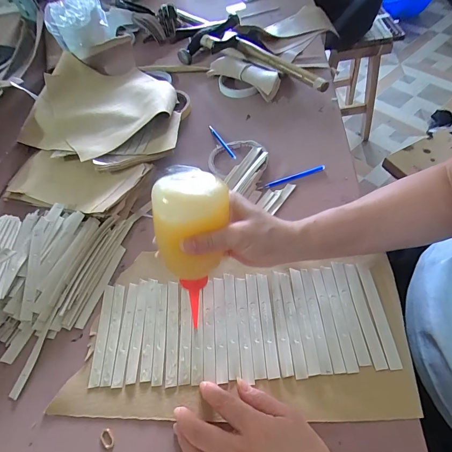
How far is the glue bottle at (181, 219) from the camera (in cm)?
29.4
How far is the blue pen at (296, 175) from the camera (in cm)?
45.5
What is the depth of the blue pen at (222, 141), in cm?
50.6
